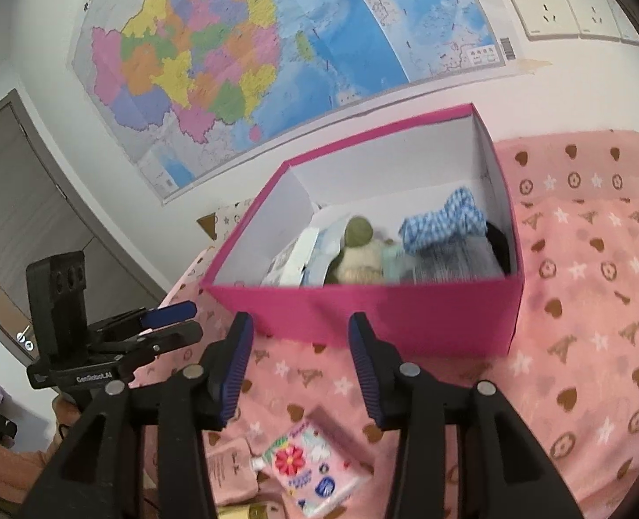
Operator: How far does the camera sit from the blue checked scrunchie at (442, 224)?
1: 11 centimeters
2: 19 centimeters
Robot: 2
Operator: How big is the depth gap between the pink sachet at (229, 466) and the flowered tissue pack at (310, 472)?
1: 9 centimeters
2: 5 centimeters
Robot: 2
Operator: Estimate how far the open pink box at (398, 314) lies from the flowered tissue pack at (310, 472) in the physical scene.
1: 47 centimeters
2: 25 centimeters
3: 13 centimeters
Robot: 3
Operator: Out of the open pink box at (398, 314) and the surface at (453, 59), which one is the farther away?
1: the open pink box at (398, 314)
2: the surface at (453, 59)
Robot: 2
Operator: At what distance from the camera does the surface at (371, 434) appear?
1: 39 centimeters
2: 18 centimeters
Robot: 2
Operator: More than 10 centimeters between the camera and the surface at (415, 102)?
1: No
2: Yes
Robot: 2
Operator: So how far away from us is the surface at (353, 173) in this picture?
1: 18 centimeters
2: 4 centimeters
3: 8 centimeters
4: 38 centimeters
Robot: 4
